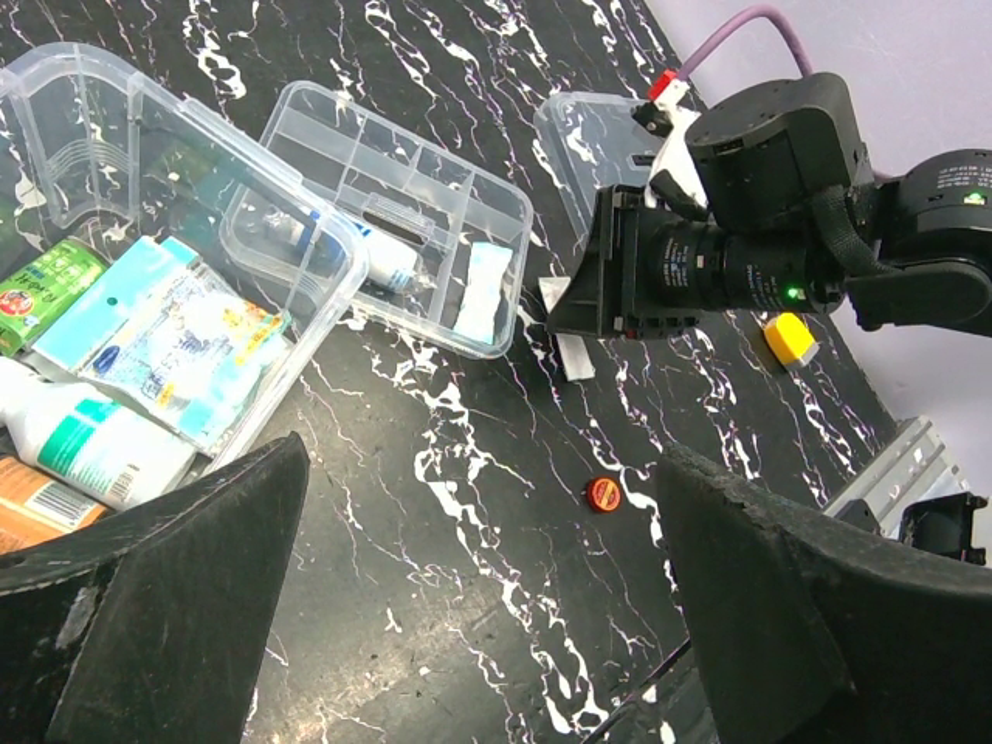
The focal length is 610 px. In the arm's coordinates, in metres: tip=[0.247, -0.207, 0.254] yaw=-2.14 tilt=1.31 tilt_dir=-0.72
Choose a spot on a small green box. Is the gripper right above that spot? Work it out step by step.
Small green box: at (42, 290)
Where the gripper would land: (282, 552)
Offset right in the picture: about -0.142 m
Offset up in the picture: about 0.118 m
Picture right, in the arm's axes = (cos(yaw), sin(yaw)) = (cos(-2.14), sin(-2.14)) = (-0.539, -0.842)
Picture up, in the arm's axes = (-sin(yaw), cos(yaw)) = (0.842, -0.539)
Move = offset right * picture right + offset up * picture up = -0.142 * (-0.539, -0.842) + 0.118 * (0.842, -0.539) = (0.176, 0.056) m
New position = tip + move = (0.247, -0.207) + (0.176, 0.056) = (0.423, -0.151) m
Length of the move = sqrt(0.176^2 + 0.056^2) = 0.185 m
Lined up (within 0.02 m)? 0.185 >= 0.02, so no
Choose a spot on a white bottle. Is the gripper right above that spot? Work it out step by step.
White bottle: at (70, 433)
Where the gripper would land: (282, 552)
Offset right in the picture: about -0.110 m
Offset up in the picture: about 0.042 m
Picture right, in the arm's axes = (cos(yaw), sin(yaw)) = (cos(-2.14), sin(-2.14)) = (-0.539, -0.842)
Picture up, in the arm's axes = (-sin(yaw), cos(yaw)) = (0.842, -0.539)
Move = offset right * picture right + offset up * picture up = -0.110 * (-0.539, -0.842) + 0.042 * (0.842, -0.539) = (0.095, 0.070) m
New position = tip + move = (0.247, -0.207) + (0.095, 0.070) = (0.342, -0.137) m
Length of the move = sqrt(0.095^2 + 0.070^2) = 0.118 m
Lined up (within 0.02 m)? 0.118 >= 0.02, so no
